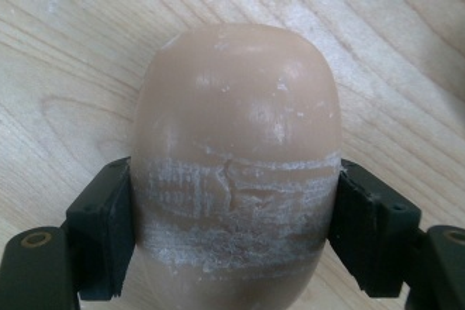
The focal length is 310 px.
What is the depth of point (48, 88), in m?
0.10
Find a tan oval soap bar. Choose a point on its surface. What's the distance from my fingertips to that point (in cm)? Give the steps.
Where the fingertips would meet: at (236, 186), depth ≈ 11.2 cm
Tan oval soap bar: at (234, 169), depth ≈ 6.8 cm
Forward = object depth − fingertip depth = 6.8 − 11.2 = -4.4 cm
Right of the fingertips ≈ -0.4 cm
Down from the fingertips ≈ -0.6 cm
Total distance = √(forward² + right² + down²) = √((-4.4)² + (-0.4)² + (-0.6)²) = 4.5 cm
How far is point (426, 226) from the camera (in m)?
0.12
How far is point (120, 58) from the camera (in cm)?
9.3
